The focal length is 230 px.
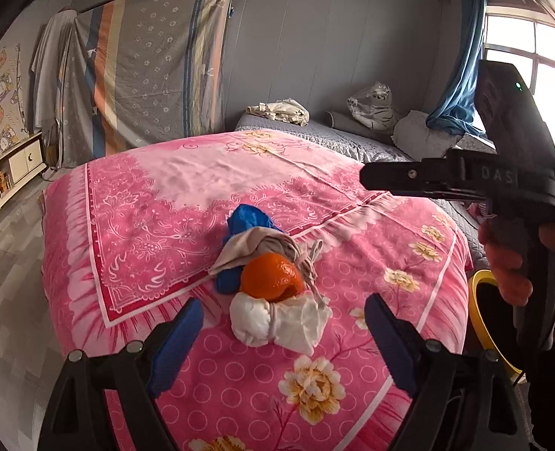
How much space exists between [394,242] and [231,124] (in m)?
1.96

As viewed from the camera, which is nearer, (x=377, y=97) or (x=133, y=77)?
(x=133, y=77)

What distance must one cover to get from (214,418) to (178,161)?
0.46m

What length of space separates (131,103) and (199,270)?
6.363 feet

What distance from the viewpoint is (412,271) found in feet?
0.85

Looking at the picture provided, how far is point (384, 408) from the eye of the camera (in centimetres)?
11.4

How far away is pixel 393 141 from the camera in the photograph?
6.743ft

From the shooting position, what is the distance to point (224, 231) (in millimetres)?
280

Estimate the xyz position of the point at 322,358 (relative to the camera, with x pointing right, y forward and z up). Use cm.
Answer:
(3.4, 15.3, -10.0)

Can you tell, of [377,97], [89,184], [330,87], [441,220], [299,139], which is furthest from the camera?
[330,87]

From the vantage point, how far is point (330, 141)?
55.83 inches

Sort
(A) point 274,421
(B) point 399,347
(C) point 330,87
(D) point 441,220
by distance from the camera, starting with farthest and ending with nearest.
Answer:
(C) point 330,87 > (D) point 441,220 > (A) point 274,421 > (B) point 399,347

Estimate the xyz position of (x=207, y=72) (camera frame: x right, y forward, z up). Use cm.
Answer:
(-52.9, 140.8, 115.6)

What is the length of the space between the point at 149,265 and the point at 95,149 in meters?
2.13

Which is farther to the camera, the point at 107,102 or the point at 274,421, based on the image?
the point at 107,102

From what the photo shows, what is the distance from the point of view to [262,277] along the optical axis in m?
0.16

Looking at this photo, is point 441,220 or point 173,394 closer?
point 173,394

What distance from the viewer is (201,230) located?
275 mm

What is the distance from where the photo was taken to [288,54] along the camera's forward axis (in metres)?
1.77

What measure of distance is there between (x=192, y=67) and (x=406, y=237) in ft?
5.92

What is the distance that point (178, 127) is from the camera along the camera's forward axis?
1612 millimetres

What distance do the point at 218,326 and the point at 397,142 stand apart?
2406 millimetres

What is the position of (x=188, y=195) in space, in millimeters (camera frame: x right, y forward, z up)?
(-136, 333, 46)
